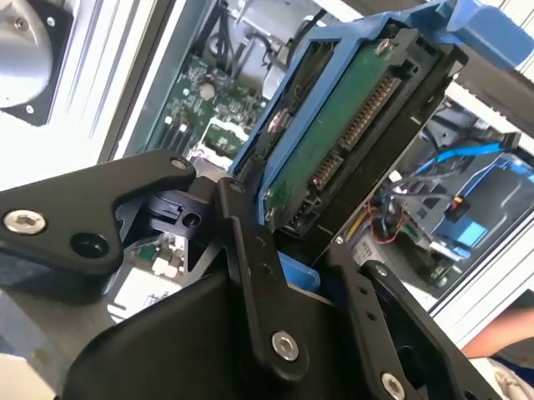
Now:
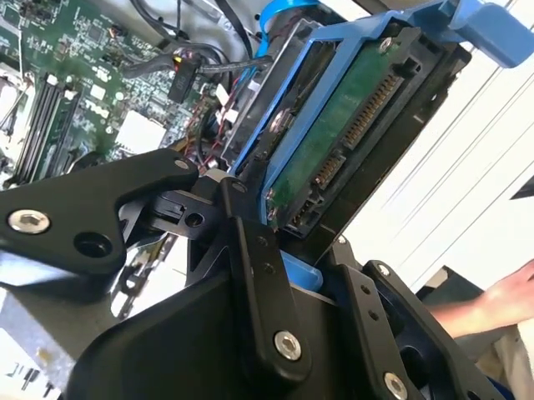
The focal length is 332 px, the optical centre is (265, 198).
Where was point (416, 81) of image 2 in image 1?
moved
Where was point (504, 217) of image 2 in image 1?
out of view
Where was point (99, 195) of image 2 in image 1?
on the gripper
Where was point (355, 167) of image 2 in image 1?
moved
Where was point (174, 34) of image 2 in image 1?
hidden
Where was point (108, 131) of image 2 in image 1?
hidden
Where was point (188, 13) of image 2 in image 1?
hidden
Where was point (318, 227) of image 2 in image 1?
moved
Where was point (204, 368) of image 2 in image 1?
on the gripper
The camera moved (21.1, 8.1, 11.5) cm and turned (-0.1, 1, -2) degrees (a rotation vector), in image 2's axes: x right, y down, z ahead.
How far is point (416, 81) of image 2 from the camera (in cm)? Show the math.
Same point in image 1: it moved, so can't triangulate
Depth by eye ≈ 9.5 cm
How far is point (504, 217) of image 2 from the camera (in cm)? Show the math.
Same point in image 1: out of view, so can't triangulate
Depth by eye ≈ 52.1 cm
